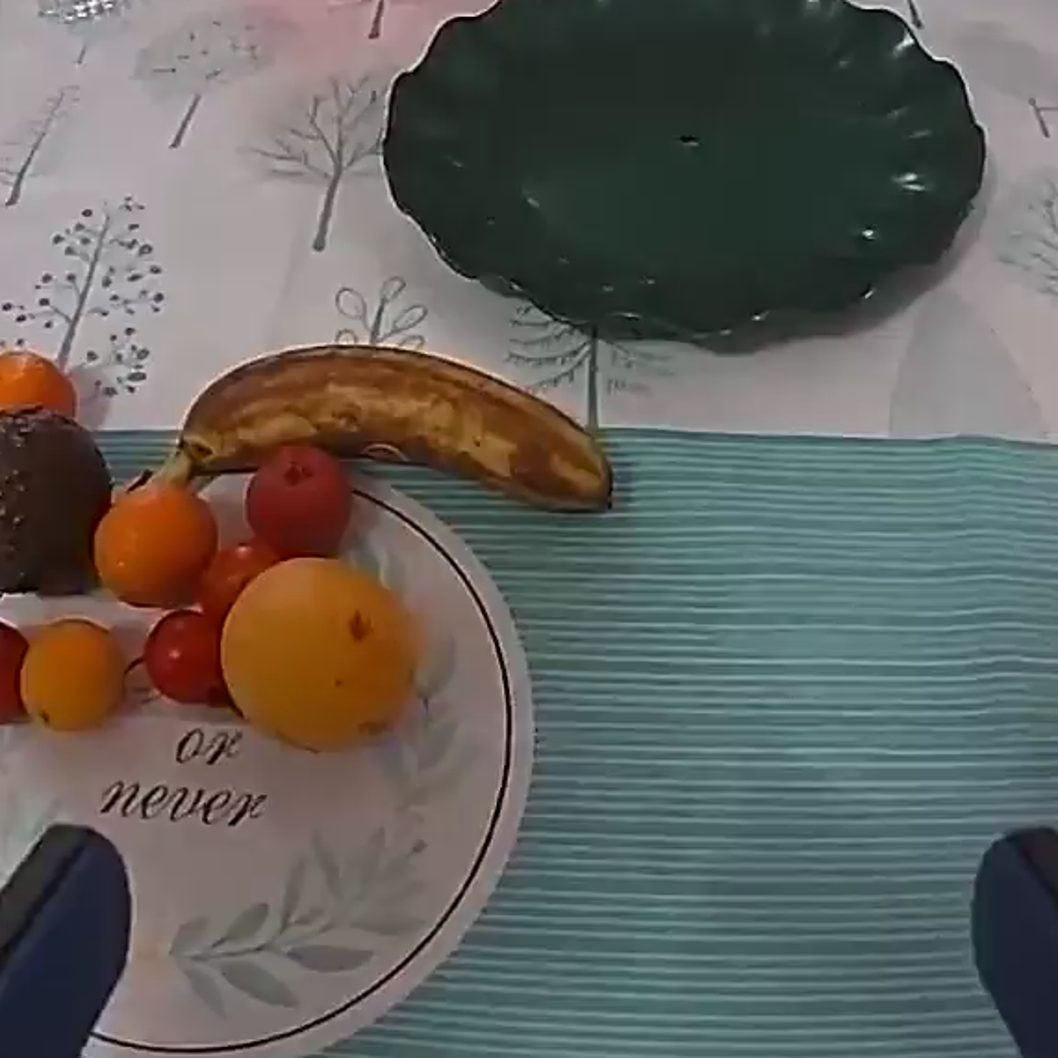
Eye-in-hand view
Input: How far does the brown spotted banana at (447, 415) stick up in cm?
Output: 3.3cm
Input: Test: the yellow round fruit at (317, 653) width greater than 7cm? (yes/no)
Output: No
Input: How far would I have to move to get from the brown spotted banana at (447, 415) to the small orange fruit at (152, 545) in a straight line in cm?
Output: 10.0cm
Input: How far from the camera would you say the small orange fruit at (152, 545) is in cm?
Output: 33.0cm
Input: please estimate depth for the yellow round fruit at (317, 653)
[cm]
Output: 29.6cm
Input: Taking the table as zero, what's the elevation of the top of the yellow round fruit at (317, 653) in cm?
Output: 4.6cm
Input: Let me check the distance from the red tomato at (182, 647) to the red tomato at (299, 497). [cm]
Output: 5.9cm
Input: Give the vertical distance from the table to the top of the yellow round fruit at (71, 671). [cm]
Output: 2.9cm
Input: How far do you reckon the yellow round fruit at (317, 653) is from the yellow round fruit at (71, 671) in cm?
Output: 8.4cm
